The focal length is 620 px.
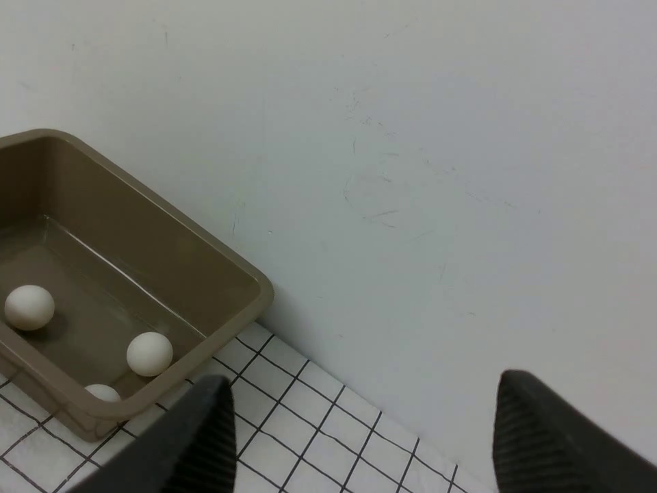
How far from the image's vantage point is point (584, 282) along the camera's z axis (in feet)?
1.693

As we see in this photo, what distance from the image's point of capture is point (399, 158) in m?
0.544

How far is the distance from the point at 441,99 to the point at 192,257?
0.958ft

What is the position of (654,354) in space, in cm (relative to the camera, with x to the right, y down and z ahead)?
(27.4, 9.1, 51.5)

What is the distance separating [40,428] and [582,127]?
19.22 inches

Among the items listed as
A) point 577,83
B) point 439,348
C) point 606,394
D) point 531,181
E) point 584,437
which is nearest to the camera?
point 584,437

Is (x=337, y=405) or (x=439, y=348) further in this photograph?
(x=337, y=405)

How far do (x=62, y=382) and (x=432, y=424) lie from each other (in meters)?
0.372

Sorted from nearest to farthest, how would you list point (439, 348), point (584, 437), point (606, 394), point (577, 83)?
point (584, 437) < point (577, 83) < point (606, 394) < point (439, 348)

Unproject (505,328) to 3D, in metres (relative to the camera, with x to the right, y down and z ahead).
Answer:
(0.163, 0.075, 0.566)

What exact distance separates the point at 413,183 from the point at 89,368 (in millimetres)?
335

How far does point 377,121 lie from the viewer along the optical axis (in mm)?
538

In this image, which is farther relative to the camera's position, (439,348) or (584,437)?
(439,348)

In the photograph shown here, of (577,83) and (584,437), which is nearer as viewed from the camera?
(584,437)

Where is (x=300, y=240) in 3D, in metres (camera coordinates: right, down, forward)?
(-0.029, -0.006, 0.628)

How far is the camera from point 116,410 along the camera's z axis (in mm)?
445

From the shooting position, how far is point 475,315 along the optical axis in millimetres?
574

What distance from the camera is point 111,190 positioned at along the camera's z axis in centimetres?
64.6

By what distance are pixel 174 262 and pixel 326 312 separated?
16.4 cm

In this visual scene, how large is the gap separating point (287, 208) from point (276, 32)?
165 mm

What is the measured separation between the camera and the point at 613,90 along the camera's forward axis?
0.448 m

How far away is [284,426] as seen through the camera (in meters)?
0.606

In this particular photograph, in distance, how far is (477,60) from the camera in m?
0.481
